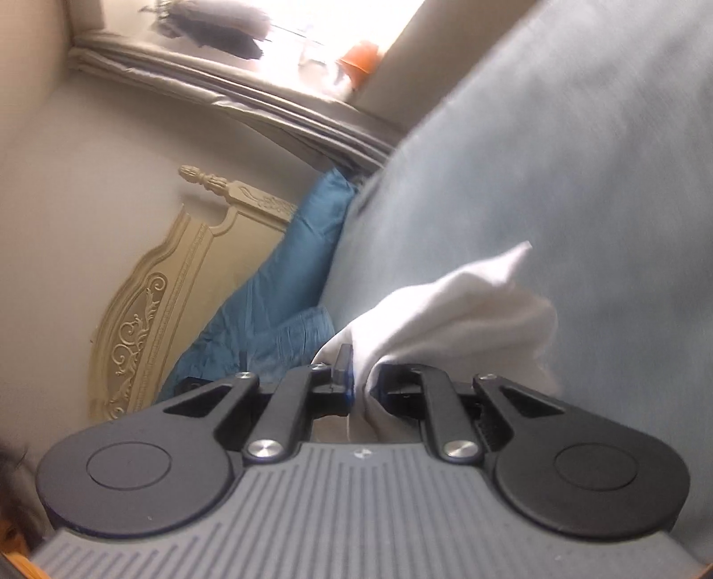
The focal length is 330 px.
- Which sits in front relative to the camera, the surface at [564, 415] or the surface at [107, 201]?
- The surface at [564, 415]
- depth from camera for the sheet at [556, 156]
- Roughly 28 centimetres
- If I'm looking through this camera, how far away is the surface at [612, 418]?
- Roughly 15 centimetres
- How much depth separates the surface at [643, 225] from the surface at [359, 195]?
- Roughly 94 centimetres
- Check whether the distance from the camera to the surface at [317, 281] exceeds 49 centimetres. Return a boolean.
- True
